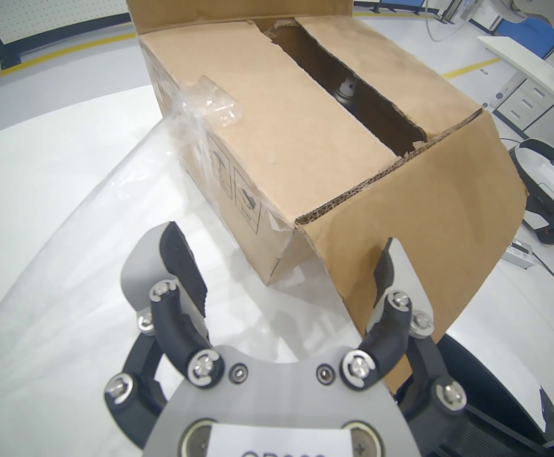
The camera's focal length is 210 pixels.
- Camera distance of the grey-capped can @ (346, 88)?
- 0.274 metres
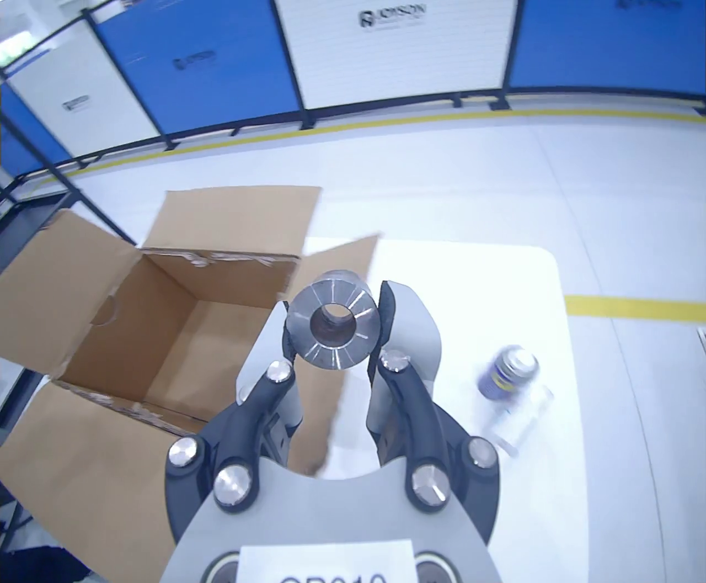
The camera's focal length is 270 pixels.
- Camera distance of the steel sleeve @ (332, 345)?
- 0.115 metres
